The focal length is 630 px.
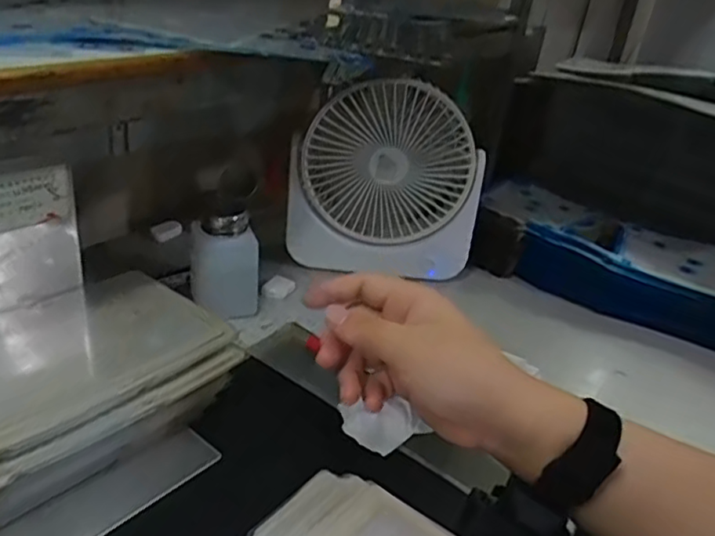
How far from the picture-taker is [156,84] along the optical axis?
354 mm

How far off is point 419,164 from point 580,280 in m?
0.217

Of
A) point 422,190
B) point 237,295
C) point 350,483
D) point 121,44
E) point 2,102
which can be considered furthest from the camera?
point 422,190

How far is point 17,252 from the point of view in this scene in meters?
0.436

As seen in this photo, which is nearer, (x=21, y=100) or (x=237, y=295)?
(x=21, y=100)

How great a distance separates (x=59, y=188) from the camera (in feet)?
1.451

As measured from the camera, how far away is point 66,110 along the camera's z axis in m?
0.322

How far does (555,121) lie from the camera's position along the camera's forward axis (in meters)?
0.856

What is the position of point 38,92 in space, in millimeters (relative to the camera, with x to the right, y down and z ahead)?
(-156, -86, 305)

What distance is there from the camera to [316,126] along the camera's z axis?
59.5cm

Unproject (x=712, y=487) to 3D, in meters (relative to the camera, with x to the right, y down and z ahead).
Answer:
(0.195, 0.121, 0.344)

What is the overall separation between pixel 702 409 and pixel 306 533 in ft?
1.282

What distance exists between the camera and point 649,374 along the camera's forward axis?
578mm

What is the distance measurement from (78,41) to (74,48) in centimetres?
1.1

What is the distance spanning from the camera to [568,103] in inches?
31.81

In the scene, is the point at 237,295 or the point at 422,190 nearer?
the point at 237,295

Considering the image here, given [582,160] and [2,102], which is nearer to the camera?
[2,102]

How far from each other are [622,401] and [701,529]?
243 millimetres

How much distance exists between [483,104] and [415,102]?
0.805ft

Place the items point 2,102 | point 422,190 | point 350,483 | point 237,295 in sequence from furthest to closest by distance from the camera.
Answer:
point 422,190 → point 237,295 → point 350,483 → point 2,102

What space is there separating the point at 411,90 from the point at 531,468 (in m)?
0.346

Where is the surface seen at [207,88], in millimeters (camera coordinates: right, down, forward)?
(-93, -112, 390)

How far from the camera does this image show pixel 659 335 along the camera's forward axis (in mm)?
641
